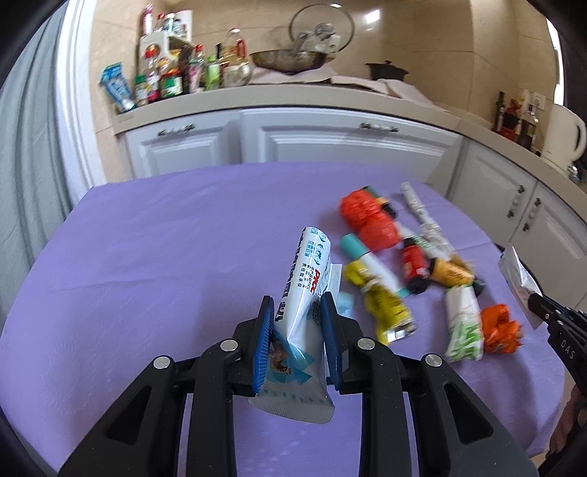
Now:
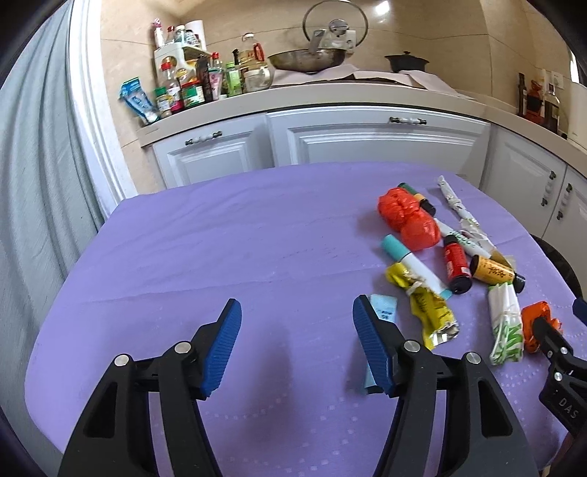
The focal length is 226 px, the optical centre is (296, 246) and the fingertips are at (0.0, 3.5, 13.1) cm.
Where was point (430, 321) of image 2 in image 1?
[384, 318]
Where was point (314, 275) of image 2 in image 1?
[274, 270]
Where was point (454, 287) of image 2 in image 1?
[411, 287]
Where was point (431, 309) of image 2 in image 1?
[387, 307]
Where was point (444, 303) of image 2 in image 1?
[399, 302]
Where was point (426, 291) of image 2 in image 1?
[381, 289]
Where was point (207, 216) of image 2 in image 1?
[177, 207]
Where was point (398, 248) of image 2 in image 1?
[357, 247]
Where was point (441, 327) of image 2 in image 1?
[397, 324]
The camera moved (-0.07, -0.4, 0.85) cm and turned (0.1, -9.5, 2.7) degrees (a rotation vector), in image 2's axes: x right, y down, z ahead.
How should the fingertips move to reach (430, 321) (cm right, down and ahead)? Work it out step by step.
Match in image 1: (384, 318)
Lens distortion: too large to triangulate
Estimated depth ≈ 14.2 cm
Right of the camera ≈ 10.1 cm
Down from the camera ≈ 5.7 cm
From the fingertips = (right, down, depth) - fingertips = (10.1, 5.7, 14.2) - (0.0, 3.5, 13.1) = (10.1, 2.2, 1.1) cm
Between the fingers? no
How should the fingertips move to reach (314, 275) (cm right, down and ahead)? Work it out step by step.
Match in image 1: (274, 270)
Lens distortion: small
Corrected for the turn = (274, 270) rotated by (-0.1, 9.5, -2.7) degrees = (313, 270)
Parallax in y = 270 - 275 = -5 px, too small to triangulate
Estimated depth ≈ 21.3 cm
Right of the camera = (x - centre x) · depth / focal length = (314 - 296) · 21.3 / 226 = 1.7 cm
Down from the camera = (y - centre y) · depth / focal length = (275 - 246) · 21.3 / 226 = 2.7 cm
From the fingertips = (right, down, depth) - fingertips = (1.7, 2.7, 21.3) - (0.0, 3.5, 13.1) = (1.7, -0.8, 8.2) cm
Between the fingers? no
